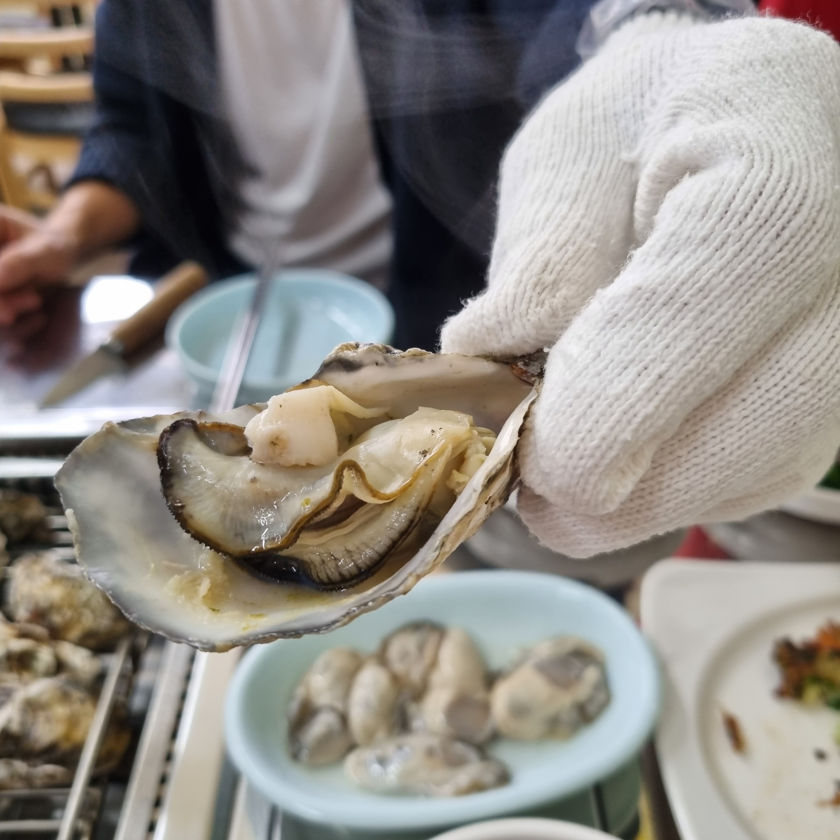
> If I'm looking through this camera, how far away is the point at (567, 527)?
10.6 inches.
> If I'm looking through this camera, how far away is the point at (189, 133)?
20.8 inches.
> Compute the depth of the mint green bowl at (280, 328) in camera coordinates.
19.9 inches.
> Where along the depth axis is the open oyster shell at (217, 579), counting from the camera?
10.3 inches.
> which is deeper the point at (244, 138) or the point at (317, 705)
The point at (244, 138).
